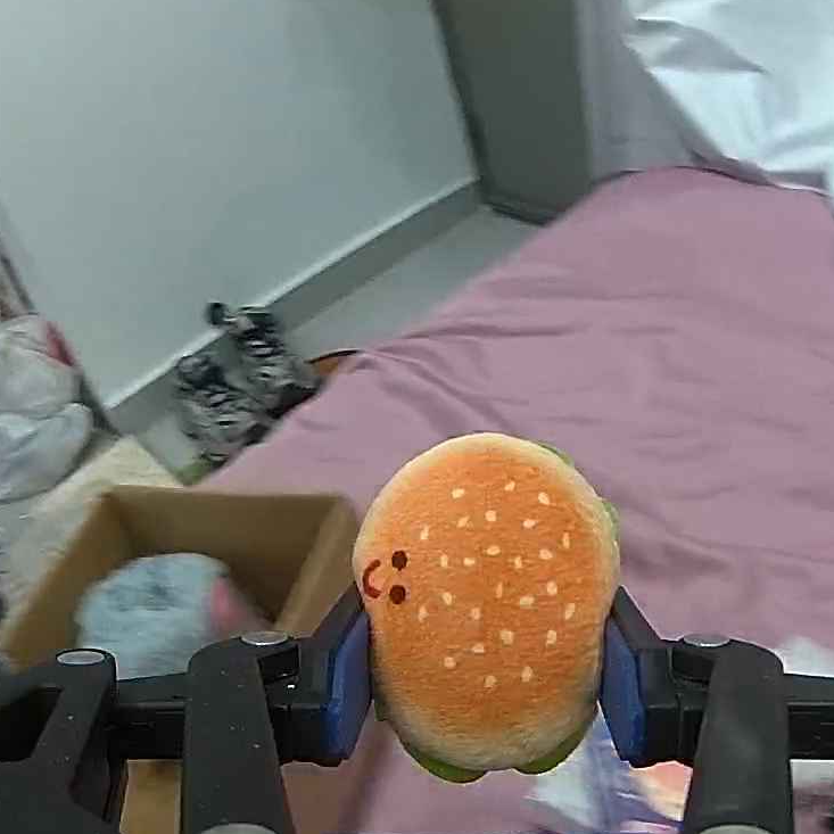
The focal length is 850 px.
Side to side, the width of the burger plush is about 3.6 centimetres.
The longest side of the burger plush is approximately 5.1 centimetres.
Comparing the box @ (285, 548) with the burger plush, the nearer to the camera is the burger plush.
